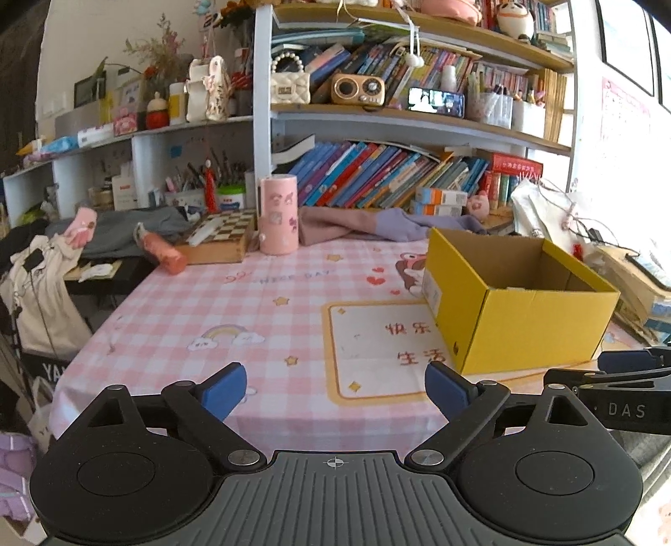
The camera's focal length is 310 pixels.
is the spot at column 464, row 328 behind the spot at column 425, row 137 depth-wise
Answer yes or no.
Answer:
No.
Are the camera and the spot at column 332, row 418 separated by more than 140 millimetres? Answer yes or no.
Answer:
Yes.
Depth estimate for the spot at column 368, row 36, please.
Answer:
609 millimetres.
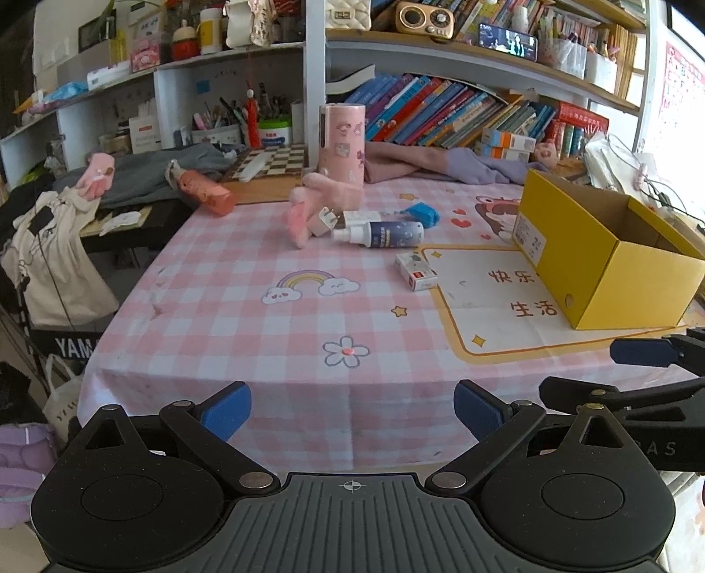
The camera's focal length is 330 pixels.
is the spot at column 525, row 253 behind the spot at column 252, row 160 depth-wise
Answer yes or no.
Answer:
No.
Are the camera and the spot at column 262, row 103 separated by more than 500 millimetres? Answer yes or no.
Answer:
Yes.
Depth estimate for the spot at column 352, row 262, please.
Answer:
390 millimetres.
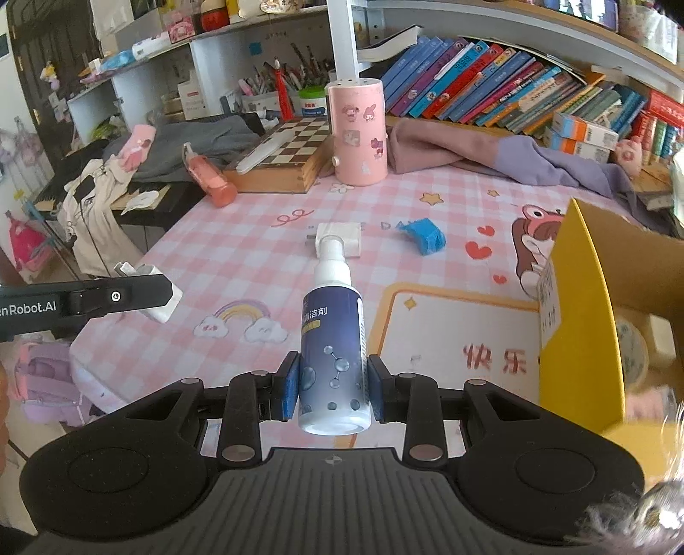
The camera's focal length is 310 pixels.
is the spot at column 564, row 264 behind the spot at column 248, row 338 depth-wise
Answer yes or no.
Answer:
No.
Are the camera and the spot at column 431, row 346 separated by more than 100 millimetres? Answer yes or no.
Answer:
Yes.
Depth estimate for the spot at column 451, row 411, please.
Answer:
80 millimetres.
